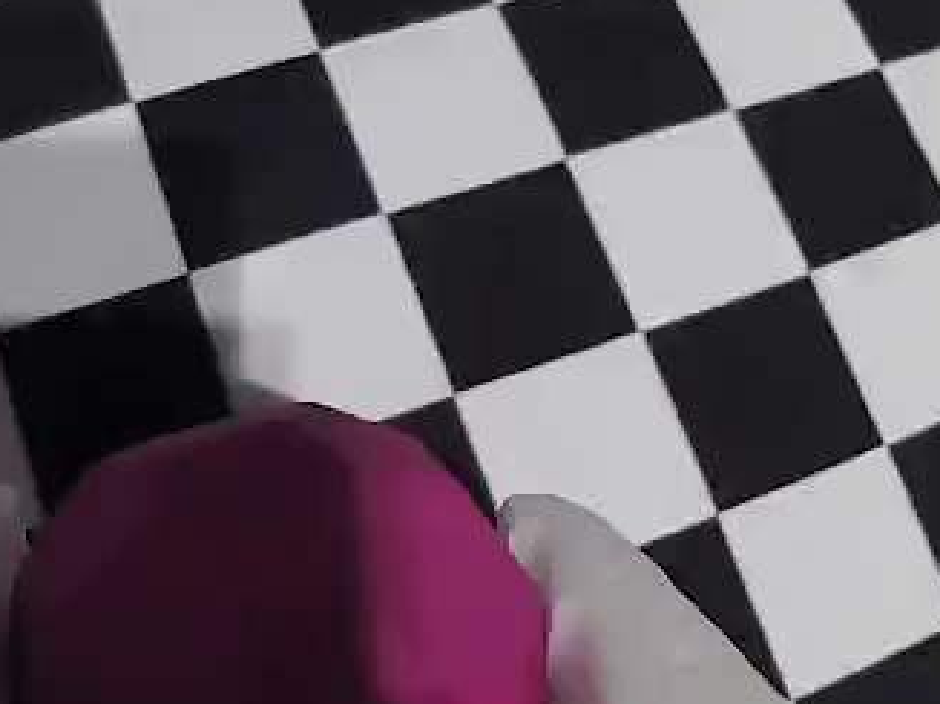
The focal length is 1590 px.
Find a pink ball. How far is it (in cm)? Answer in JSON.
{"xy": [280, 633], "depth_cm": 9.1}
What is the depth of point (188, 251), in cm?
15.8
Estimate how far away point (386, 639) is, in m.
0.090
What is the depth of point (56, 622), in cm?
9.9
